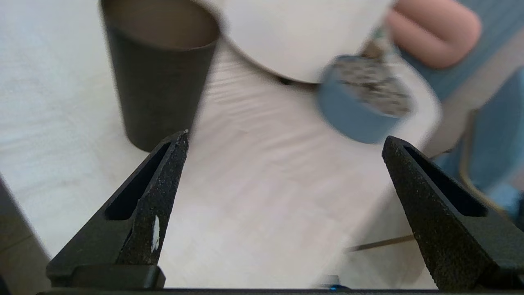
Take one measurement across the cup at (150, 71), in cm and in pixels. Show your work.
True size ≈ 7.4 cm
Endpoints: (113, 78), (212, 60)
Size in the image = √((212 - 113)² + (78 - 60)²) = 101 px
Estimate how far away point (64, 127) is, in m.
0.228
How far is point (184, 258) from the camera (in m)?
0.192
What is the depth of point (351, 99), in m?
0.318
